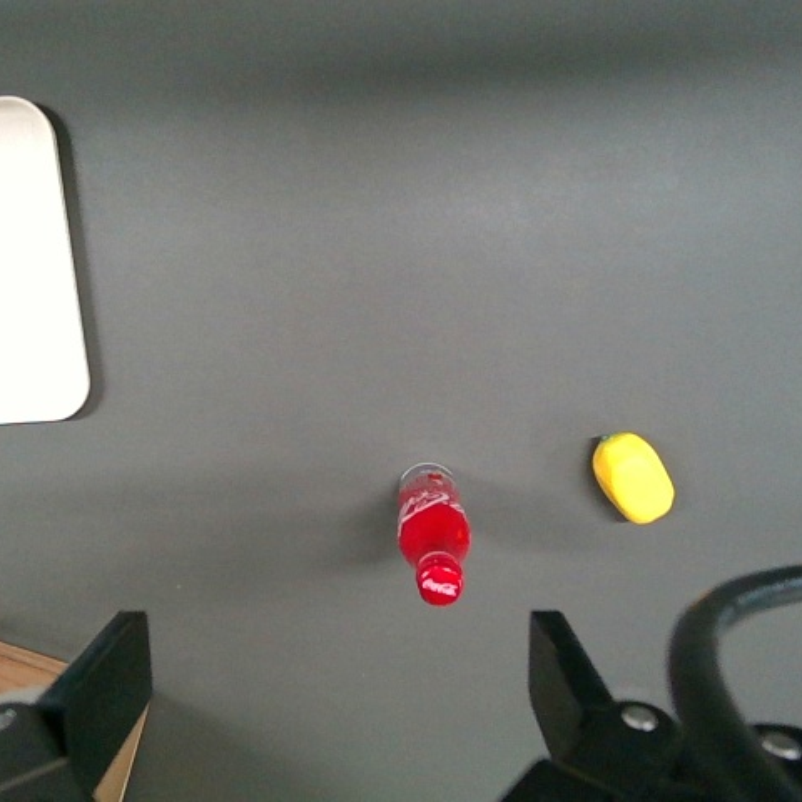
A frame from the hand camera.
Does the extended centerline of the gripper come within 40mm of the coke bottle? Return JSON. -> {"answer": false}
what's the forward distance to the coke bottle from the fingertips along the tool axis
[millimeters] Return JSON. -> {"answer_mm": 254}
